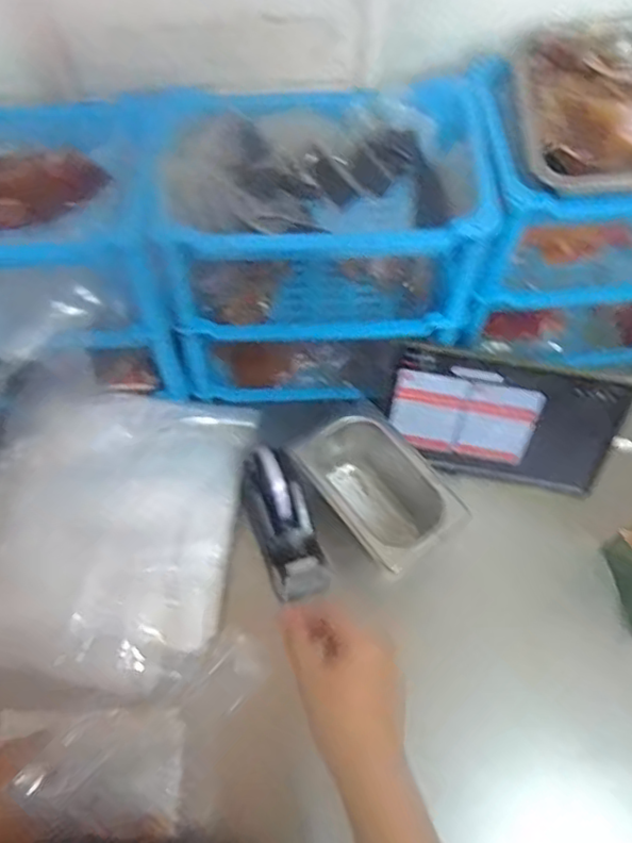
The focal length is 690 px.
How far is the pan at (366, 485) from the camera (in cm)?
77.1
